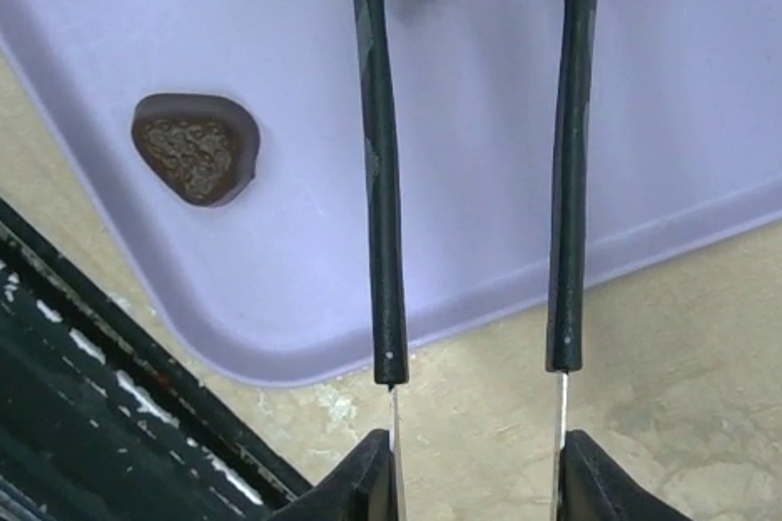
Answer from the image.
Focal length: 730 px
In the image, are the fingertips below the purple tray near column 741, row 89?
yes

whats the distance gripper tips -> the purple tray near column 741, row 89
13.5 cm

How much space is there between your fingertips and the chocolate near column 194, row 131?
11.3 cm

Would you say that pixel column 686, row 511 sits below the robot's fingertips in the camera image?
yes

